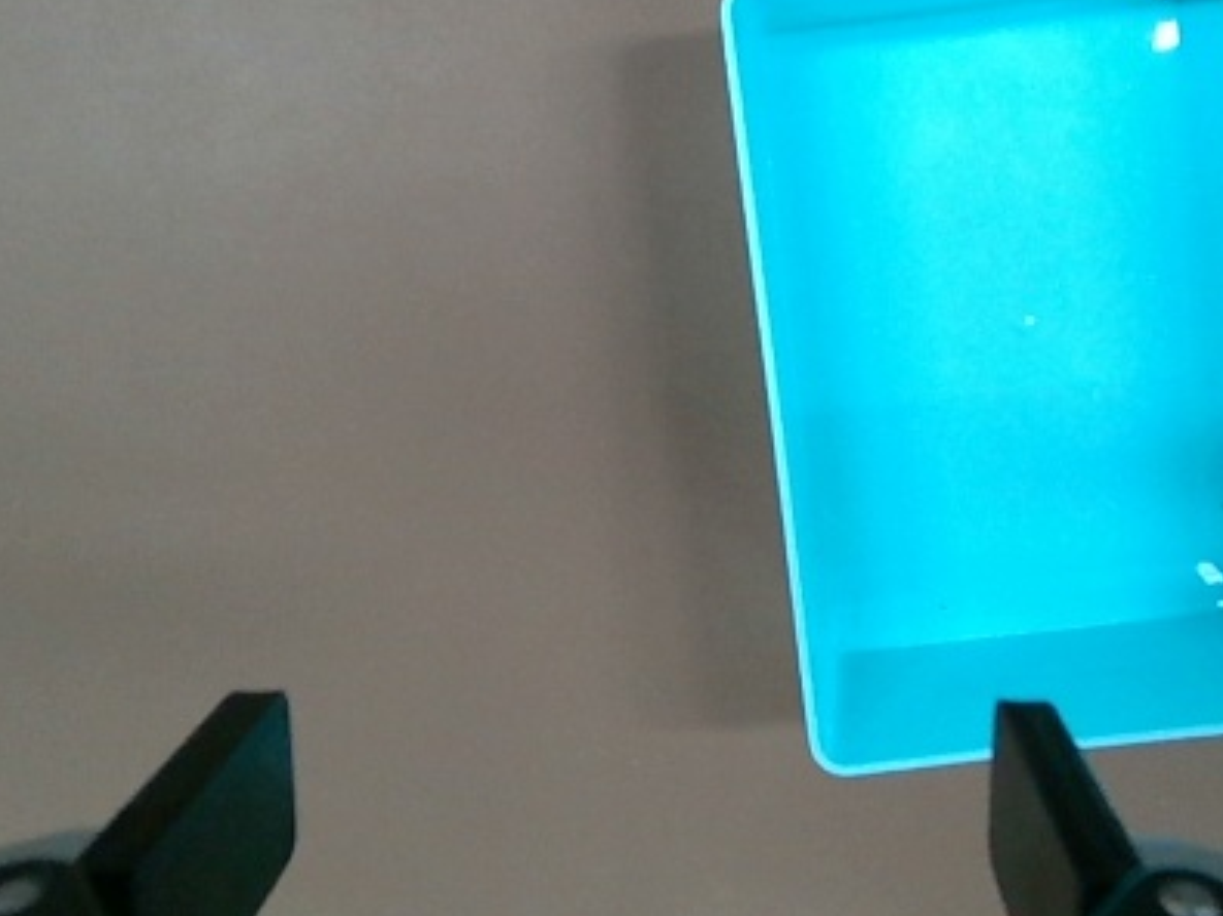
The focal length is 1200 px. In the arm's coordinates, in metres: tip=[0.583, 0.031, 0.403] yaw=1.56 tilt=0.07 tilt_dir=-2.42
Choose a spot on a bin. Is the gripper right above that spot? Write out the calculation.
Bin: pixel (775, 351)
Going straight down, the gripper lands at: (743, 365)
Gap right in the picture ≈ 0.016 m
Gap up in the picture ≈ 0.016 m
Picture right, in the arm's axes = (cos(yaw), sin(yaw)) = (cos(1.56), sin(1.56)) = (0.011, 1.000)
Picture up, in the arm's axes = (-sin(yaw), cos(yaw)) = (-1.000, 0.011)
Move = gap right × picture right + gap up × picture up = 0.016 × (0.011, 1.000) + 0.016 × (-1.000, 0.011) = (-0.016, 0.016) m
New position = tip + move = (0.583, 0.031) + (-0.016, 0.016) = (0.567, 0.047) m
Distance to move = √((-0.016)² + 0.016²) = 0.023 m
Lined up (within 0.02 m)? 0.023 ≥ 0.02, so no
